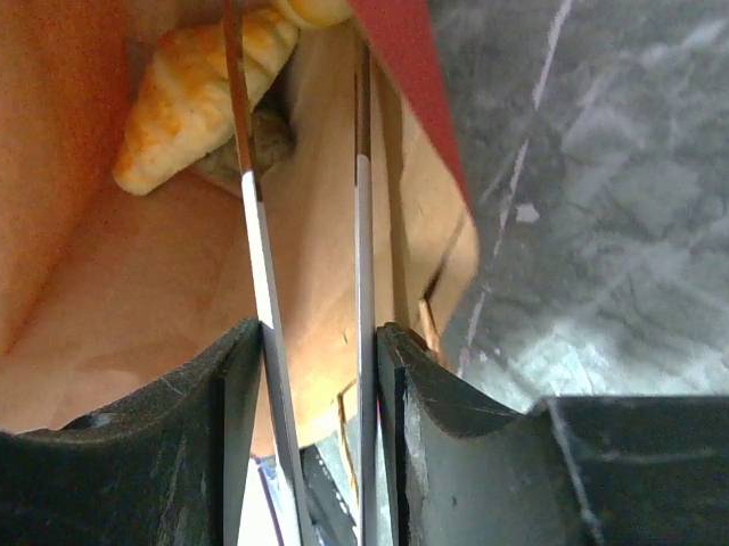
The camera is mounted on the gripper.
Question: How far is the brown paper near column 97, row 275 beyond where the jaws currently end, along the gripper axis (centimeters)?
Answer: 8.5 centimeters more.

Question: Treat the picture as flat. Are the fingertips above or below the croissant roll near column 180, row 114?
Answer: The fingertips appear below the croissant roll near column 180, row 114 in the picture.

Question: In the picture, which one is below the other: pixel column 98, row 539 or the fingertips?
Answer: In the picture, pixel column 98, row 539 is below the fingertips.

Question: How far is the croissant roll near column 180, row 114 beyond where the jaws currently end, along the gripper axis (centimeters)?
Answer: 12.8 centimeters more.

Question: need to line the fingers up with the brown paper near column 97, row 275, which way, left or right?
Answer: Left, that's it.

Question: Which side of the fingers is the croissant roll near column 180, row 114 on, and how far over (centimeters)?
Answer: About 7.1 centimeters to the left.

